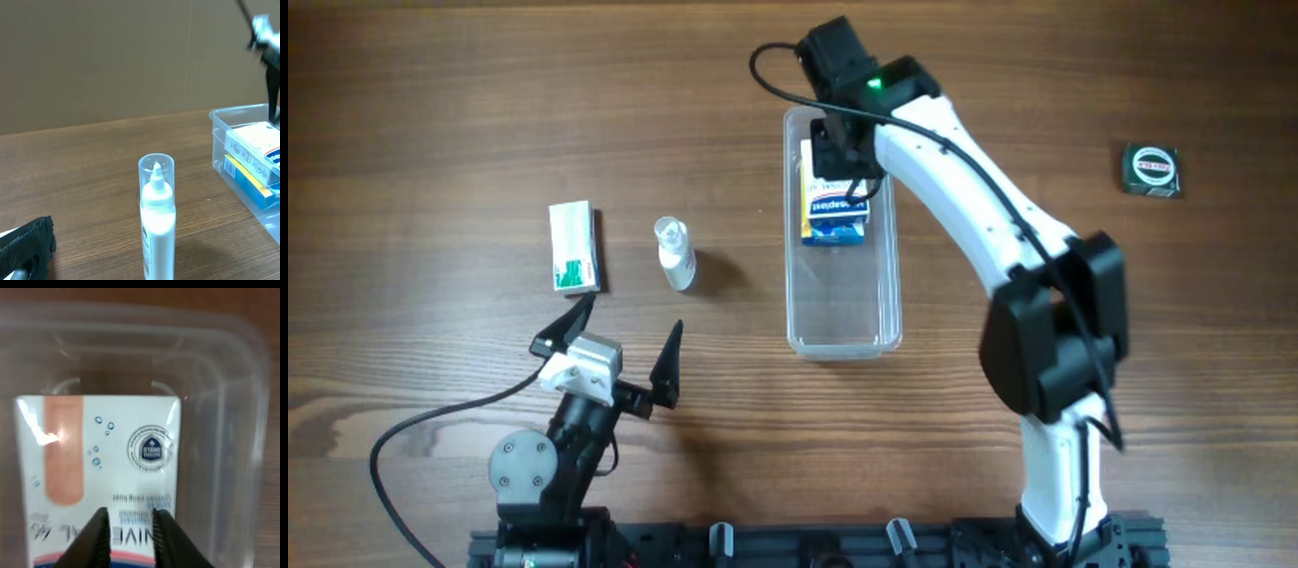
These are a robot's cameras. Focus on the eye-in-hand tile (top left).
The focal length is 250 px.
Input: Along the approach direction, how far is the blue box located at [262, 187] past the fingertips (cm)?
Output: 19
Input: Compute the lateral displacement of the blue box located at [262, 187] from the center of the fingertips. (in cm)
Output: right 11
